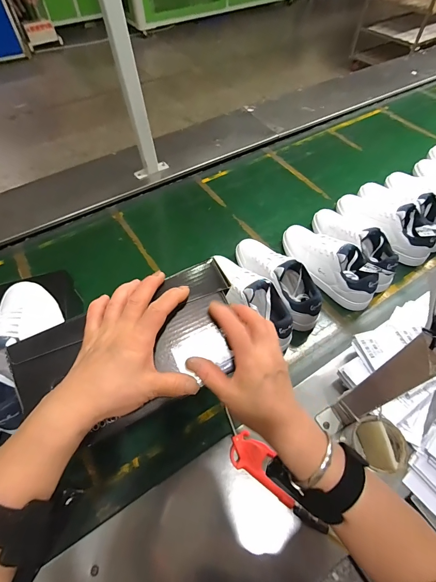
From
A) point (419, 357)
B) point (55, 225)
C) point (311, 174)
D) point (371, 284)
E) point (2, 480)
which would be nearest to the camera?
point (2, 480)

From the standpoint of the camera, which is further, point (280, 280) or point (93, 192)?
point (93, 192)

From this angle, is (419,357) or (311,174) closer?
(419,357)

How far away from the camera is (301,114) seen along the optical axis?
117.3cm

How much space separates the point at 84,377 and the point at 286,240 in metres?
0.677

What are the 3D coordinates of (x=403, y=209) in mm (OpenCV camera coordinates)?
(463, -204, 744)

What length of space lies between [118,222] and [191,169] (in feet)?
1.059

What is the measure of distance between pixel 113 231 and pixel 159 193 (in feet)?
0.684

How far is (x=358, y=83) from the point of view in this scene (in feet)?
4.273

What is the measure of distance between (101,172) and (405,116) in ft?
3.982

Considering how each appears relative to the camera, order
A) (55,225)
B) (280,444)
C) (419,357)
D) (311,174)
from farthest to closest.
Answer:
(311,174)
(55,225)
(419,357)
(280,444)

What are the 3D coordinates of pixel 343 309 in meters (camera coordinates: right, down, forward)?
(0.310, 0.045, 0.736)

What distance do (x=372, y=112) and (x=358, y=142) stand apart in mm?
227

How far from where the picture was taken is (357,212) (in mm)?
839

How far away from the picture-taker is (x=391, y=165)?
1014 mm

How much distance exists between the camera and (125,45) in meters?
0.700

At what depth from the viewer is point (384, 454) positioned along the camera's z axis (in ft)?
1.538

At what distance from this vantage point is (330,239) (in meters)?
0.729

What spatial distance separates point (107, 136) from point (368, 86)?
6.294ft

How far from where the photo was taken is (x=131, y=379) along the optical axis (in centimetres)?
25.3

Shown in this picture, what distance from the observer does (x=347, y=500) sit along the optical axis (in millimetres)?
267

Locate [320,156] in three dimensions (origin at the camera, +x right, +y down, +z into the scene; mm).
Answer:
(364, -478, 1063)

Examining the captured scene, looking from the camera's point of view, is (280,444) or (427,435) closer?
(280,444)
